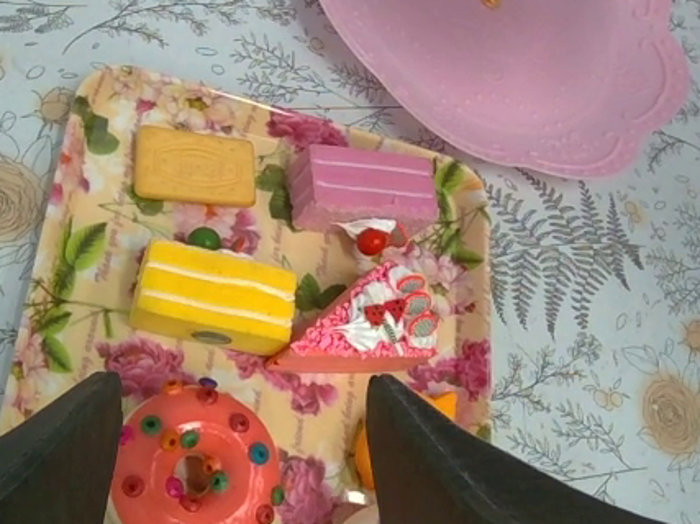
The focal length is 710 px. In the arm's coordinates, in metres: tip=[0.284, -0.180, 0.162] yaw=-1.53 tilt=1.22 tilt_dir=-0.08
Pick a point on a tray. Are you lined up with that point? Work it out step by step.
Tray: pixel (76, 341)
Going straight down, the gripper lands at: (146, 452)
Gap right in the picture: about -0.025 m
Gap up in the picture: about 0.048 m
Picture right, in the arm's axes = (cos(yaw), sin(yaw)) = (cos(-1.53), sin(-1.53)) = (0.041, -0.999)
Picture up, in the arm's axes = (-sin(yaw), cos(yaw)) = (0.999, 0.041)
Move = gap right * picture right + gap up * picture up = -0.025 * (0.041, -0.999) + 0.048 * (0.999, 0.041) = (0.047, 0.027) m
Goal = tip + move = (0.284, -0.180) + (0.047, 0.027) = (0.331, -0.153) m
Length of the move = sqrt(0.047^2 + 0.027^2) = 0.054 m
Lined up (within 0.02 m)? 0.054 >= 0.02, so no
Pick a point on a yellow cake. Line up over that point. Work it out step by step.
Yellow cake: pixel (215, 297)
Going straight down, the gripper lands at: (146, 452)
Gap right in the picture: about 0.026 m
Gap up in the picture: about 0.063 m
Picture right, in the arm's axes = (cos(yaw), sin(yaw)) = (cos(-1.53), sin(-1.53)) = (0.041, -0.999)
Picture up, in the arm's axes = (-sin(yaw), cos(yaw)) = (0.999, 0.041)
Move = gap right * picture right + gap up * picture up = 0.026 * (0.041, -0.999) + 0.063 * (0.999, 0.041) = (0.064, -0.023) m
Goal = tip + move = (0.284, -0.180) + (0.064, -0.023) = (0.348, -0.203) m
Length of the move = sqrt(0.064^2 + (-0.023)^2) = 0.068 m
Lined up before the move (within 0.02 m)? 0.068 >= 0.02, so no
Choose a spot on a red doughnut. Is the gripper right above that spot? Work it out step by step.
Red doughnut: pixel (197, 490)
Going straight down, the gripper lands at: (146, 452)
Gap right in the picture: about 0.020 m
Gap up in the picture: about -0.013 m
Picture right, in the arm's axes = (cos(yaw), sin(yaw)) = (cos(-1.53), sin(-1.53)) = (0.041, -0.999)
Picture up, in the arm's axes = (-sin(yaw), cos(yaw)) = (0.999, 0.041)
Move = gap right * picture right + gap up * picture up = 0.020 * (0.041, -0.999) + (-0.013) * (0.999, 0.041) = (-0.012, -0.021) m
Goal = tip + move = (0.284, -0.180) + (-0.012, -0.021) = (0.272, -0.201) m
Length of the move = sqrt((-0.012)^2 + (-0.021)^2) = 0.024 m
Lined up (within 0.02 m)? 0.024 >= 0.02, so no
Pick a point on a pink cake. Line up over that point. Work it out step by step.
Pink cake: pixel (351, 182)
Going straight down, the gripper lands at: (146, 452)
Gap right in the picture: about 0.089 m
Gap up in the picture: about 0.125 m
Picture right, in the arm's axes = (cos(yaw), sin(yaw)) = (cos(-1.53), sin(-1.53)) = (0.041, -0.999)
Picture up, in the arm's axes = (-sin(yaw), cos(yaw)) = (0.999, 0.041)
Move = gap right * picture right + gap up * picture up = 0.089 * (0.041, -0.999) + 0.125 * (0.999, 0.041) = (0.129, -0.084) m
Goal = tip + move = (0.284, -0.180) + (0.129, -0.084) = (0.413, -0.264) m
Length of the move = sqrt(0.129^2 + (-0.084)^2) = 0.154 m
Lined up before the move (within 0.02 m)? 0.154 >= 0.02, so no
